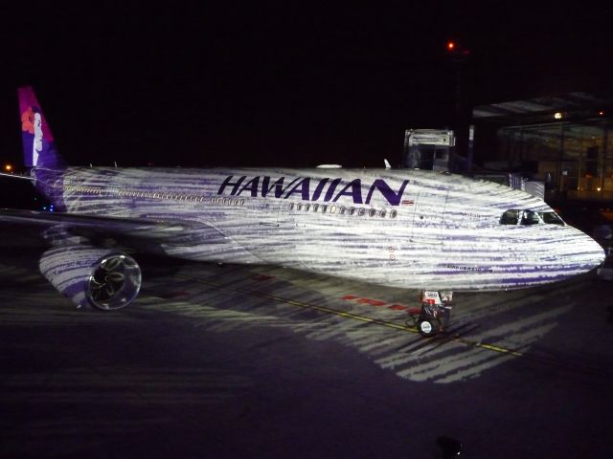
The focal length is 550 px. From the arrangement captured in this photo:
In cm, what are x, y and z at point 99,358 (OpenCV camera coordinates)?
(-364, 226, 966)

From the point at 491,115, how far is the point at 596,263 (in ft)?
114

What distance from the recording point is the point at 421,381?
891 cm

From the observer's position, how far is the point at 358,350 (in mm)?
10438

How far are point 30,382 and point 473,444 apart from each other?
658 cm

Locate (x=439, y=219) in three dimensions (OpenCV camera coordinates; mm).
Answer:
(2695, -204, 11172)

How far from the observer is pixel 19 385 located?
27.4 feet

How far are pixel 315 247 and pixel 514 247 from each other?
4328mm

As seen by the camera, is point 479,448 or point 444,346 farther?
point 444,346

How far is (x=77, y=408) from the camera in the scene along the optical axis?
762 centimetres

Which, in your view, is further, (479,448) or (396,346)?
(396,346)

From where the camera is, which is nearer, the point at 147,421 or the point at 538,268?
the point at 147,421

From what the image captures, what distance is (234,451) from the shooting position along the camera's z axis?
6.62 meters

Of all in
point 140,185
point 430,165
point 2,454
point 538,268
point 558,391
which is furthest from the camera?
point 430,165

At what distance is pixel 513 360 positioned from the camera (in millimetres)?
10008

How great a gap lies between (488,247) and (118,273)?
8.42 m

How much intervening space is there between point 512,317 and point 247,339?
6.51 metres

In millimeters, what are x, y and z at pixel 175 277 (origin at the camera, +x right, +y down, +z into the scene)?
(-4094, 1515, 17219)

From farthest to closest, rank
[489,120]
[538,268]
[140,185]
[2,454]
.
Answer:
[489,120]
[140,185]
[538,268]
[2,454]

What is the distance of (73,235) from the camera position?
15.2m

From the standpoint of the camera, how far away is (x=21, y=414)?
292 inches

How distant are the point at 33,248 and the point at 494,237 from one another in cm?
1973

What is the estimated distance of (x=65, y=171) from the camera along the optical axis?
21859mm
